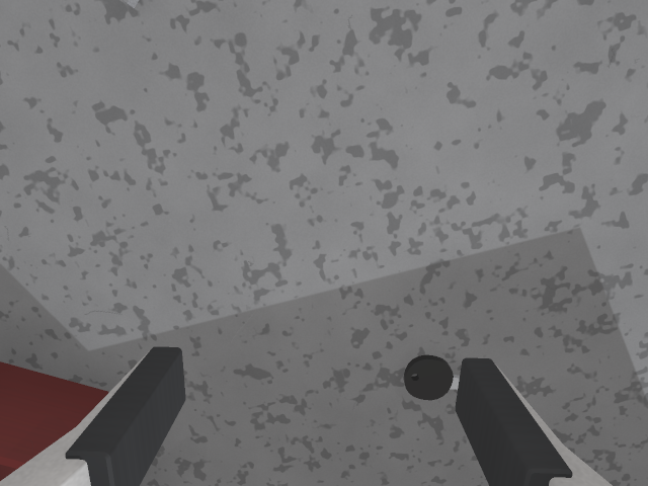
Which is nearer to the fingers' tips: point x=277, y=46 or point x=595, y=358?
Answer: point x=277, y=46
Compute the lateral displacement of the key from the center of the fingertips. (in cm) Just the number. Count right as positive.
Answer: 5.1
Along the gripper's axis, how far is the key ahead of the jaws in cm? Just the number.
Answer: 7.8
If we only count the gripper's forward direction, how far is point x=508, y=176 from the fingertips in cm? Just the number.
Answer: 8.0
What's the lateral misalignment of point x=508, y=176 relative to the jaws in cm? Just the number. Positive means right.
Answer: 7.8
